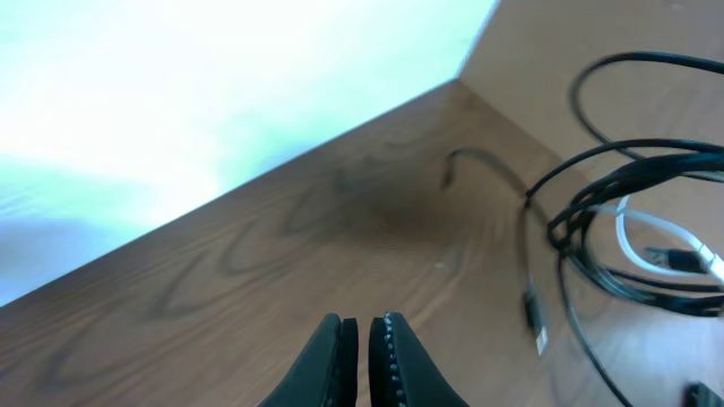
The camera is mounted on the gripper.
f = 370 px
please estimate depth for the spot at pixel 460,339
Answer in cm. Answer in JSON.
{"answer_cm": 53.8}

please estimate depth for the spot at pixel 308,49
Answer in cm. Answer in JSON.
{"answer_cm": 47.7}

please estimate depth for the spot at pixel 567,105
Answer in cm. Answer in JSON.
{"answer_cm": 86.0}

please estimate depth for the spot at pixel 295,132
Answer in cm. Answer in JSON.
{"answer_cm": 59.9}

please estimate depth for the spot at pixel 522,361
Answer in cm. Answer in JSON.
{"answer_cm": 54.8}

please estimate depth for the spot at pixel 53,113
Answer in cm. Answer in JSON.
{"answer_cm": 29.8}

